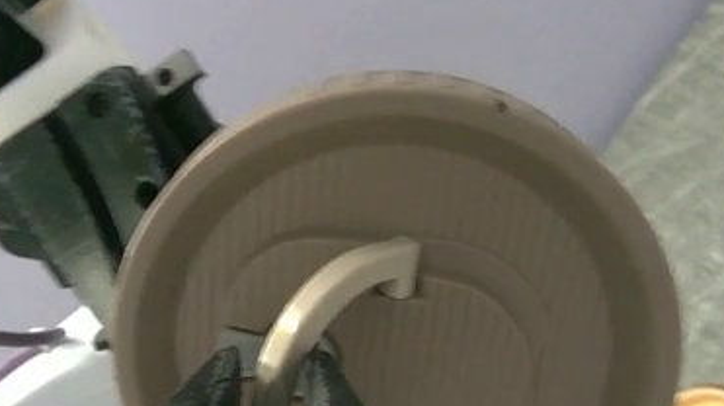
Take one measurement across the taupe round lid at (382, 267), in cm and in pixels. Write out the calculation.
True span: about 10.6 cm
Edges: (146, 216), (679, 333)
Span in the image = sqrt((679 - 146)^2 + (333 - 216)^2) = 546 px
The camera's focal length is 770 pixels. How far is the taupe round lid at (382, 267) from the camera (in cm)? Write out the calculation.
Distance = focal length * true span / span in the image = 770 * 10.6 / 546 = 14.9 cm
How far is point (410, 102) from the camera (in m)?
0.14
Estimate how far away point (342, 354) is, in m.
0.16
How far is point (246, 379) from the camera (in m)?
0.16
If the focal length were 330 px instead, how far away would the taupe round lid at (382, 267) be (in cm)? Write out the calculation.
Distance = focal length * true span / span in the image = 330 * 10.6 / 546 = 6.4 cm
